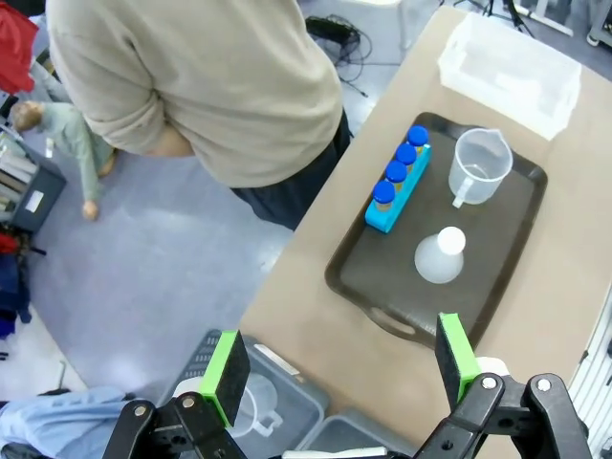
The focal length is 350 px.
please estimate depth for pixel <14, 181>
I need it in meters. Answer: Approximately 1.83m
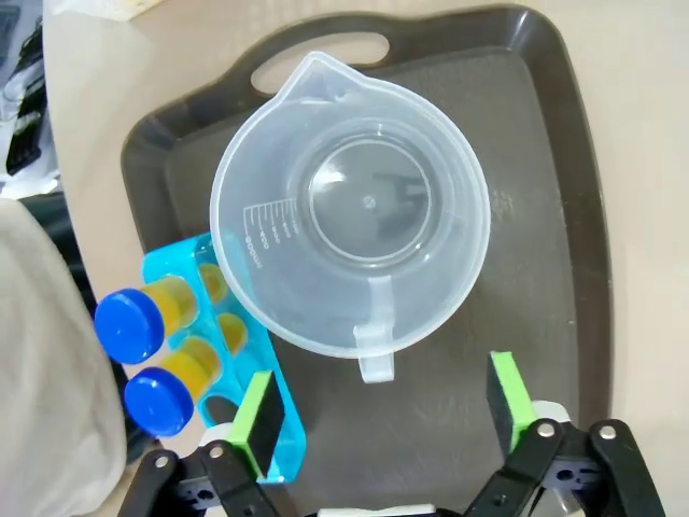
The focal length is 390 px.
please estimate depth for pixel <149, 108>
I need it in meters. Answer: Approximately 0.24m
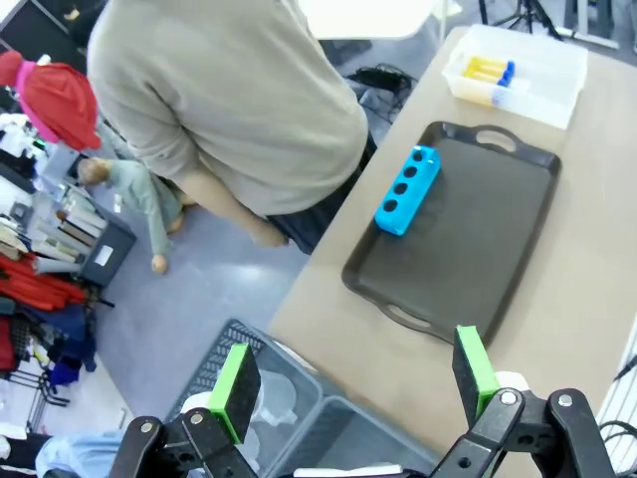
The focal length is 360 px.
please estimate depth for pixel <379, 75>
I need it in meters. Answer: Approximately 1.98m
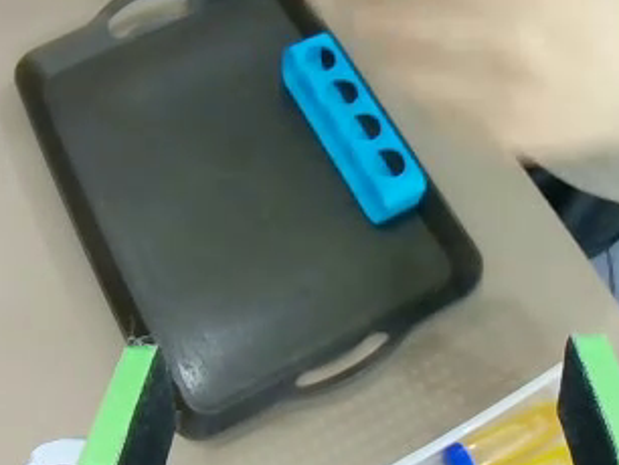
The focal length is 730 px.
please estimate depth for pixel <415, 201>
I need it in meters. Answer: Approximately 0.60m
